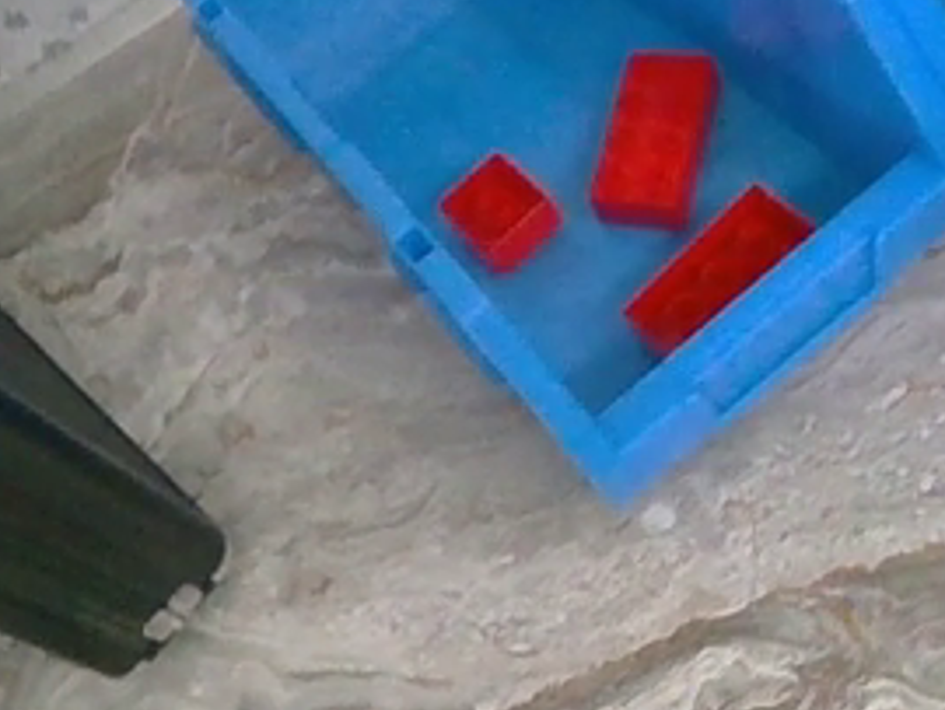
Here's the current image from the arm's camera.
Operator: One of the red legos wider than 6 centimetres?
Robot: No.
Operator: Should the red legos go left or right if it is to be horizontally centred in this photo?
Robot: left
